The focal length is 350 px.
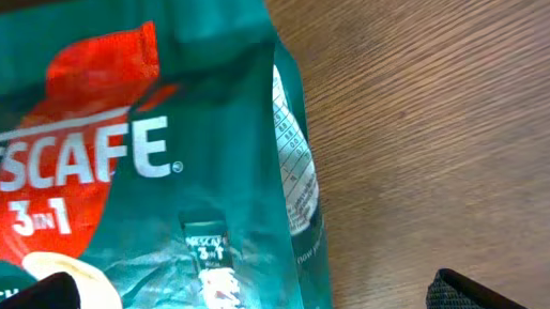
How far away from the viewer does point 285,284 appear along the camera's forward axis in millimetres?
117

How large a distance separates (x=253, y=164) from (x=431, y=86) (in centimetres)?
7.9

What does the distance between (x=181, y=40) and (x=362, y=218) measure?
0.11m

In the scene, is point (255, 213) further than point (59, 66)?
No

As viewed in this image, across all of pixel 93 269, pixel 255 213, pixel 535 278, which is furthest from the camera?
pixel 535 278

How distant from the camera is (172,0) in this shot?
0.417 feet

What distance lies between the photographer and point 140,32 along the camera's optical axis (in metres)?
0.14

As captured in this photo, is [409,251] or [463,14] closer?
[463,14]

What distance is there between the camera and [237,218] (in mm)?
112

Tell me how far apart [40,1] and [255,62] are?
136 mm

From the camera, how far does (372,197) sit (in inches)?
6.42

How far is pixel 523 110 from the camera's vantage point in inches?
5.20

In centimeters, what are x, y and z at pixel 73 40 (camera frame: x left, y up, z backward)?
(8.6, 4.9, -14.5)

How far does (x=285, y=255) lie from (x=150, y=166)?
0.06 metres

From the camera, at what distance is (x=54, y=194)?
13.1cm

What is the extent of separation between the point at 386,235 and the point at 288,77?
9.6 cm

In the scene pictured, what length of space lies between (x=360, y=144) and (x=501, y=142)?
0.176 feet

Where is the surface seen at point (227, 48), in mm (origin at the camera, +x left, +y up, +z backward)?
(17, 37, -121)

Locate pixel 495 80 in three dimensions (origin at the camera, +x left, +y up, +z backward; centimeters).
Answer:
(-8.1, 2.7, -13.1)

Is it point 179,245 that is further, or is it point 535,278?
point 535,278

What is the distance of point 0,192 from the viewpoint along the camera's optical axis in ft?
0.46

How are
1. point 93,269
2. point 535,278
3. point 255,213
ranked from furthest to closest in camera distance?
point 535,278 → point 93,269 → point 255,213

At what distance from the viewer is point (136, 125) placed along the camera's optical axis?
121mm
